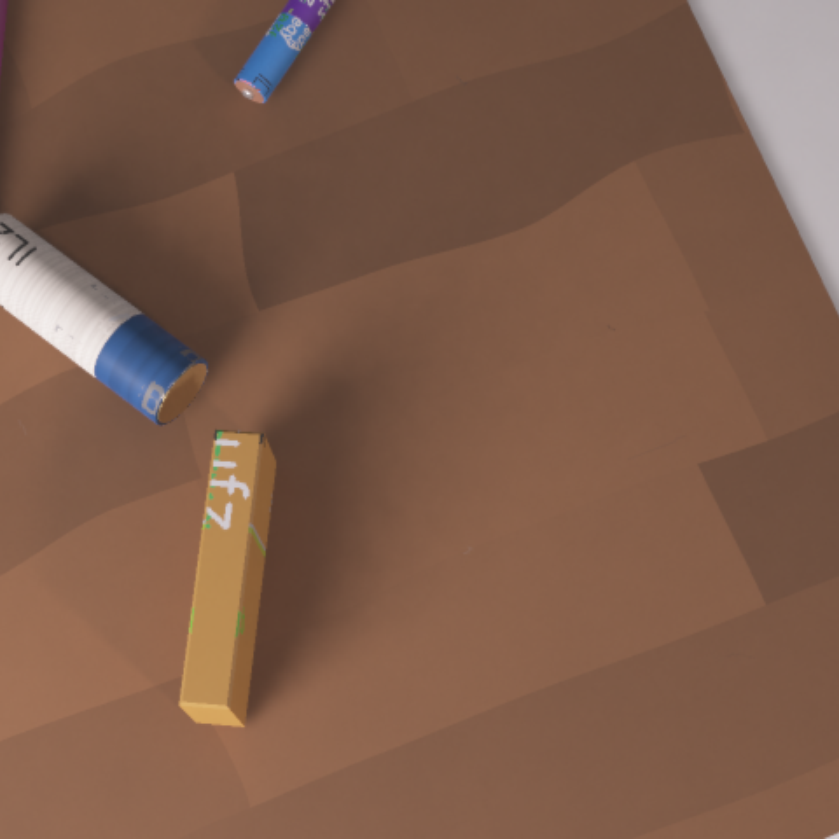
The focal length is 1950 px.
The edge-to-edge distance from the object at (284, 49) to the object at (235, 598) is 10.3 centimetres.
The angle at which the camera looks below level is 71 degrees.
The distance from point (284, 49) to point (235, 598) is 16.0 centimetres.
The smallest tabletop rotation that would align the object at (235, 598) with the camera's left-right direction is 85 degrees.
